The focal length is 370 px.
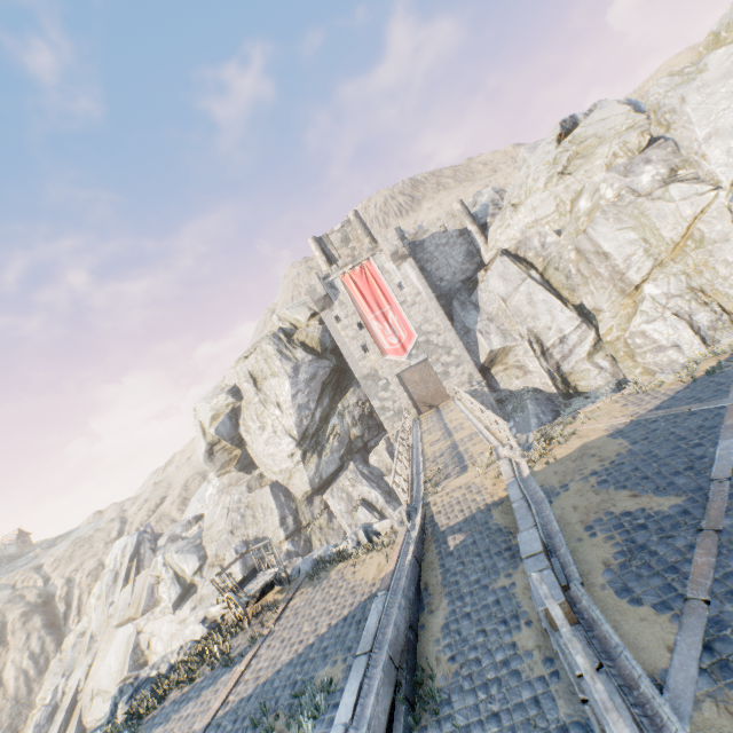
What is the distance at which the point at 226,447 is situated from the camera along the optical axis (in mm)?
37656

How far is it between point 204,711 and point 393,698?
4.83 metres

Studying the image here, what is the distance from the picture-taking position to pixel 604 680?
14.6 feet

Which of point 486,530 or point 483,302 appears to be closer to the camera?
point 486,530

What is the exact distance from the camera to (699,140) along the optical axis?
18797mm

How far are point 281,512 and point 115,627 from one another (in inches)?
693

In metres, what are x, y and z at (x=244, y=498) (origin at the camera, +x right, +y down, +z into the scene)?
(-11.43, 12.40, 34.34)

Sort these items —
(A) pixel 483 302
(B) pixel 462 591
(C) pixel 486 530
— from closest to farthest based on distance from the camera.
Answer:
(B) pixel 462 591 → (C) pixel 486 530 → (A) pixel 483 302

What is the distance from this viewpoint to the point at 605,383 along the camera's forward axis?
24609mm

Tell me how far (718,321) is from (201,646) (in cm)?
2640

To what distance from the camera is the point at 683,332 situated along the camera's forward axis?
19.7 meters

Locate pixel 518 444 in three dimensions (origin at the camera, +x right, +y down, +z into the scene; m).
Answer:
(5.22, 2.70, 12.62)

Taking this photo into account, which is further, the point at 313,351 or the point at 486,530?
the point at 313,351

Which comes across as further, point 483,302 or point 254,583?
point 483,302

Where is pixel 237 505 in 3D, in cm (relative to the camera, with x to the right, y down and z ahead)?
(-1199, 1294, 3409)

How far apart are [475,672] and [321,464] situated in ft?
83.1

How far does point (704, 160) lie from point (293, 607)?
2719 centimetres

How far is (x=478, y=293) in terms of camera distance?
103 ft

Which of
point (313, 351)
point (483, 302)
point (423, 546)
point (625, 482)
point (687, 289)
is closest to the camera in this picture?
point (625, 482)

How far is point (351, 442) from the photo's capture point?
107 ft

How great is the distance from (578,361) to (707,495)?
21437mm

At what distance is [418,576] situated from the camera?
9695 mm

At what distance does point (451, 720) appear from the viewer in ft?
20.9
